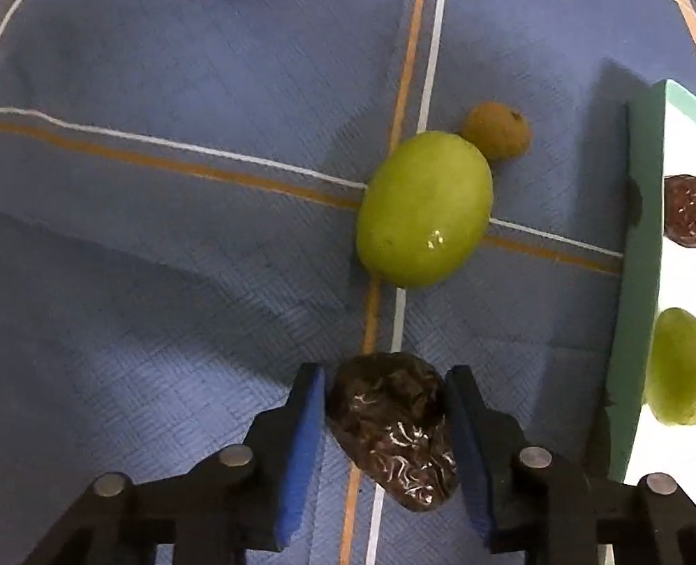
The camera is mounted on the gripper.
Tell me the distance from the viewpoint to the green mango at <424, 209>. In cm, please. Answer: 11.4
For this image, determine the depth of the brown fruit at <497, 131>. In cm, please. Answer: 13.8
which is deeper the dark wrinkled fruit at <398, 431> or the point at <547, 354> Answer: point at <547, 354>
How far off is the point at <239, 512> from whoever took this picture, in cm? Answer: 6.9
